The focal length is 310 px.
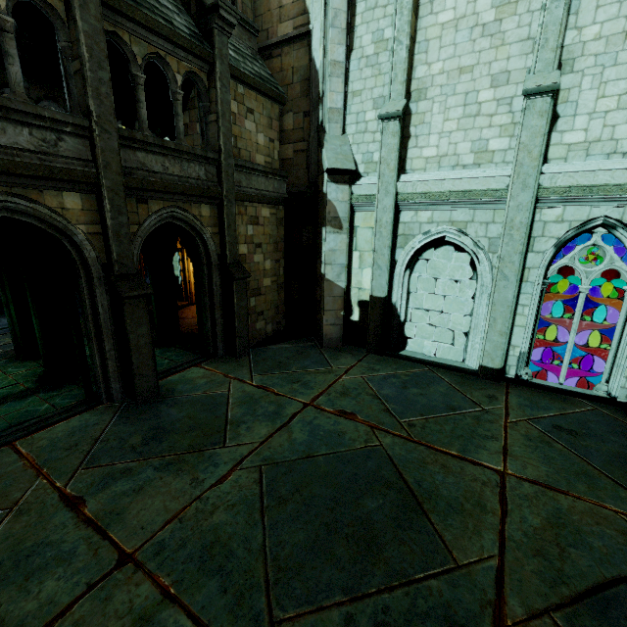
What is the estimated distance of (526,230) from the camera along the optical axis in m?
7.66

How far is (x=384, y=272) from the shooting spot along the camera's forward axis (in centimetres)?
977

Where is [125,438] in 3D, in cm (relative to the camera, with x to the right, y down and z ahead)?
(-369, 246, 617)

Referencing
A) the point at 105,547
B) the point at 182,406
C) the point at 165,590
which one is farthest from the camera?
the point at 182,406

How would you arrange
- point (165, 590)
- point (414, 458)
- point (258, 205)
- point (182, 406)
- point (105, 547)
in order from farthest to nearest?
point (258, 205), point (182, 406), point (414, 458), point (105, 547), point (165, 590)

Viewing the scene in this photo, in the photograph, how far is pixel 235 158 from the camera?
918 cm

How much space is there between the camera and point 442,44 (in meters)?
8.29

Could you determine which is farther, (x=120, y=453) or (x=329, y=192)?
(x=329, y=192)

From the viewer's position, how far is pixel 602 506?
482 centimetres

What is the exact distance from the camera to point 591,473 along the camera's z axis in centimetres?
548

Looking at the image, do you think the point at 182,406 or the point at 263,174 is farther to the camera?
the point at 263,174

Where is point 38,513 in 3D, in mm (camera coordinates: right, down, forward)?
(-3975, 2898, 4535)

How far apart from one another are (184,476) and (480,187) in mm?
9261

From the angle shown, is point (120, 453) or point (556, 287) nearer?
point (120, 453)

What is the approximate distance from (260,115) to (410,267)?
6815 millimetres

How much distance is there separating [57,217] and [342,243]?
7219 mm

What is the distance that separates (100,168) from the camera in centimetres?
616

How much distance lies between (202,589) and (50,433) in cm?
486

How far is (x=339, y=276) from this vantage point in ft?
34.4

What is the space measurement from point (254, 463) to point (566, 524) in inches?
190

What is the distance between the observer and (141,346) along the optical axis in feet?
23.4

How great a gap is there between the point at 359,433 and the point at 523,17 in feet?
33.8

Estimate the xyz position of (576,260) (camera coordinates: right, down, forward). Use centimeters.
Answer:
(646, -131, 770)
